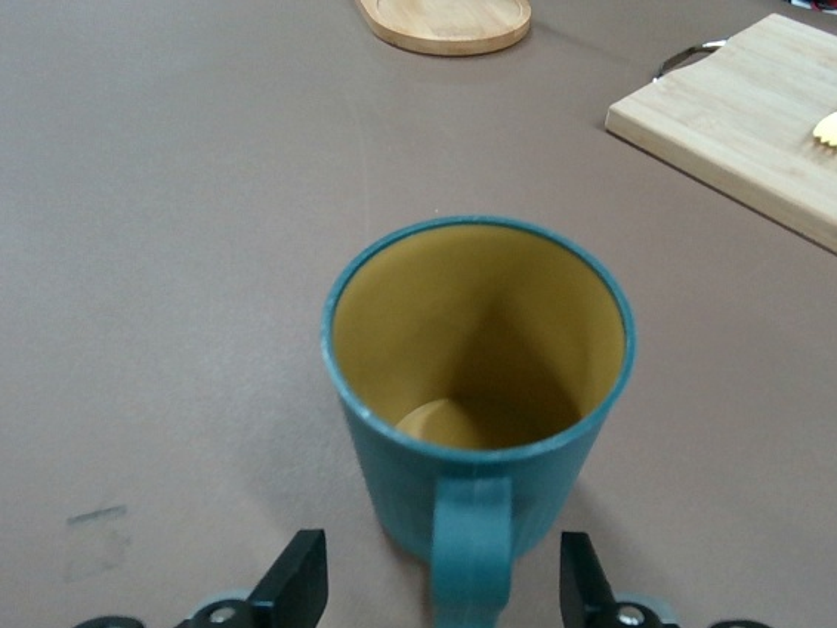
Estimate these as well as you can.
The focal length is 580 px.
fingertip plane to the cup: 5.4 centimeters.
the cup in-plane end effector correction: 1.0 centimeters right / 6.7 centimeters up.
